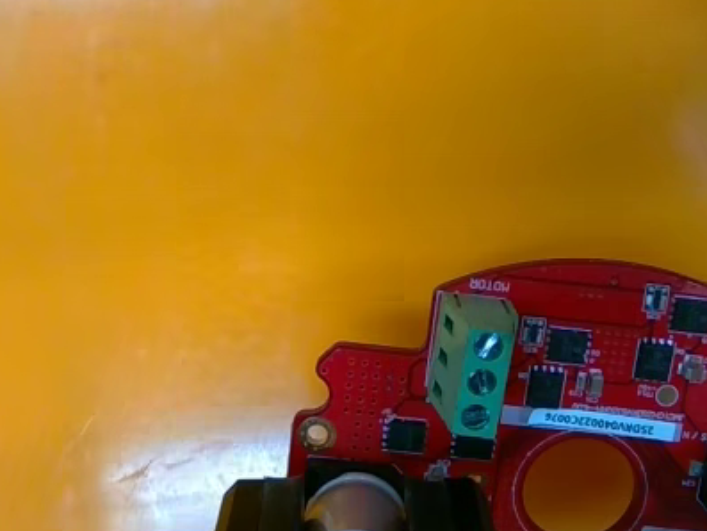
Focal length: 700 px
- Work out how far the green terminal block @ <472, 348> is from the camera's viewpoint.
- Around 10.3 cm
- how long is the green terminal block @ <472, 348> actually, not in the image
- Around 2.1 cm
